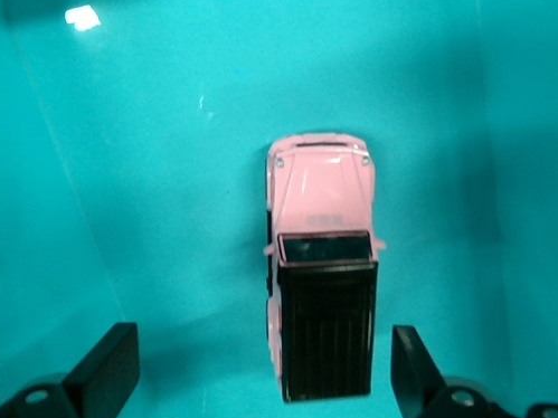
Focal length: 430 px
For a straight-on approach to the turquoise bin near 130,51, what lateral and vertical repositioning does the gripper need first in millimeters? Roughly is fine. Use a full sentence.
The alignment correction needed for the turquoise bin near 130,51 in the end effector's frame is 68 millimeters left and 113 millimeters up.

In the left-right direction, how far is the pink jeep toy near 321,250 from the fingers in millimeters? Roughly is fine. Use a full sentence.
Relative to the jaws, the side-to-side position of the pink jeep toy near 321,250 is 22 millimeters right.

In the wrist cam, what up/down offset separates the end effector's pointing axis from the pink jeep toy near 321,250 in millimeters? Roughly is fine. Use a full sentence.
The up/down move of the end effector in its own frame that lines it up with the pink jeep toy near 321,250 is 23 millimeters up.

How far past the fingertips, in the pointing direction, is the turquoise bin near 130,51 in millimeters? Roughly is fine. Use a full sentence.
The approach-axis offset between the TCP and the turquoise bin near 130,51 is 53 millimeters.

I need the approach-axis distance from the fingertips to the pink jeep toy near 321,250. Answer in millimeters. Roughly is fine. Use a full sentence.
In the gripper's forward direction, the gap from the tips to the pink jeep toy near 321,250 measures 33 millimeters.

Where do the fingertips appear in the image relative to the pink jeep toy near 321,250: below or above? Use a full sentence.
In the image, the fingertips are below the pink jeep toy near 321,250.

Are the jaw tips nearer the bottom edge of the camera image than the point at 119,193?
Yes.

